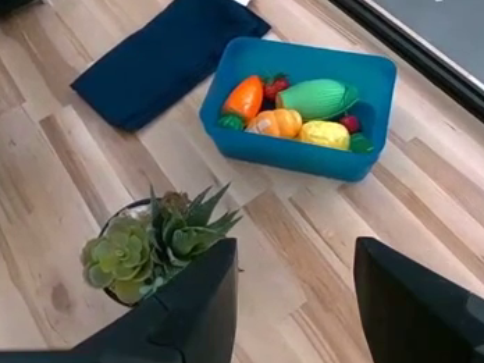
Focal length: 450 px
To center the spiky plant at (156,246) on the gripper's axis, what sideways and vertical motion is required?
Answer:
Left 3.8in / down 5.0in
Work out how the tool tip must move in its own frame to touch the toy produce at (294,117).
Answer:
Right 0.9in / down 2.0in / forward 14.5in
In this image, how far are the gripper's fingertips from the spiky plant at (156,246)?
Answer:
11.2in
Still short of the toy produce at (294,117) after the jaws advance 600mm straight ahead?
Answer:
No
